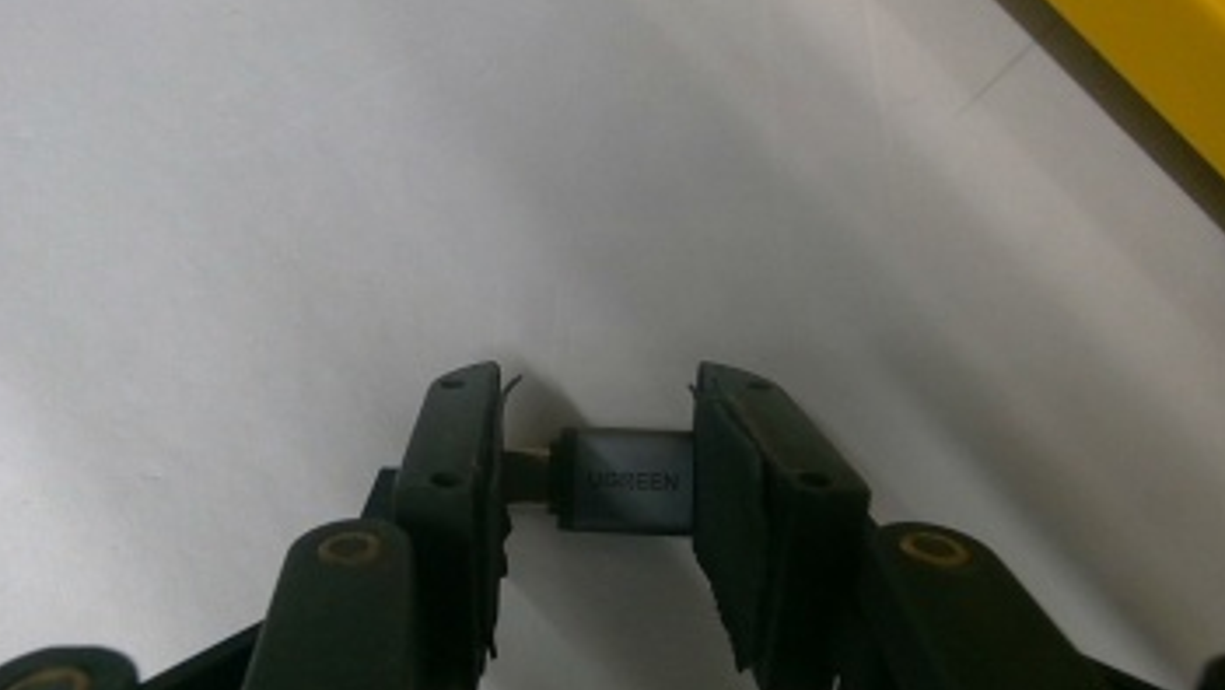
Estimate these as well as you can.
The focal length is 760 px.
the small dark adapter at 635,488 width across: 1.2 centimeters
